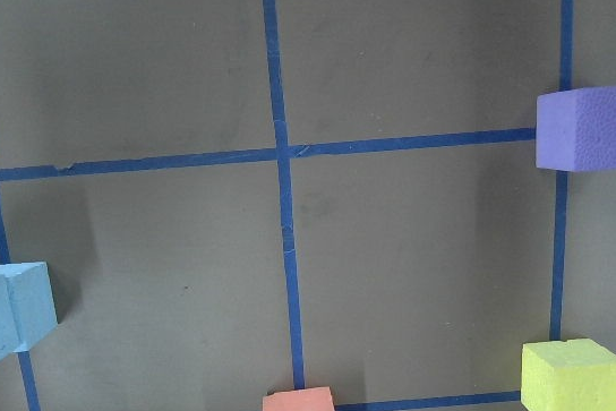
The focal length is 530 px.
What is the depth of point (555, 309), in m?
0.476
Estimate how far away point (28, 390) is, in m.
0.483
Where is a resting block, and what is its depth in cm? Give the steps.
Location: (591, 128)
Endpoints: (596, 87), (596, 170)
Apparent size = 170 - 87 = 83 px
Real size ≈ 5.8 cm
Depth = focal length · real size / apparent size = 530 · 5.8 / 83 = 37.0 cm
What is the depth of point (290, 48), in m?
0.422
